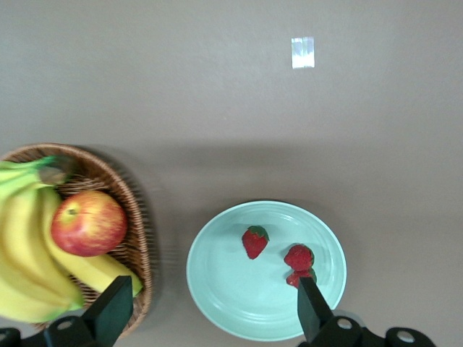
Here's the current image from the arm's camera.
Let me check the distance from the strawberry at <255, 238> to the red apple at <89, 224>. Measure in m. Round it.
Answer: About 0.18 m.
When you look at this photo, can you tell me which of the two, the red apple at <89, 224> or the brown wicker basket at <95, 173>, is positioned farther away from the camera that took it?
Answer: The brown wicker basket.
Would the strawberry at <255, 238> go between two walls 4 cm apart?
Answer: Yep.
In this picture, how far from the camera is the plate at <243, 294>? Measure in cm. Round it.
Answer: About 38 cm.
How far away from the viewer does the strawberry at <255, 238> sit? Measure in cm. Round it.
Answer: About 33 cm.
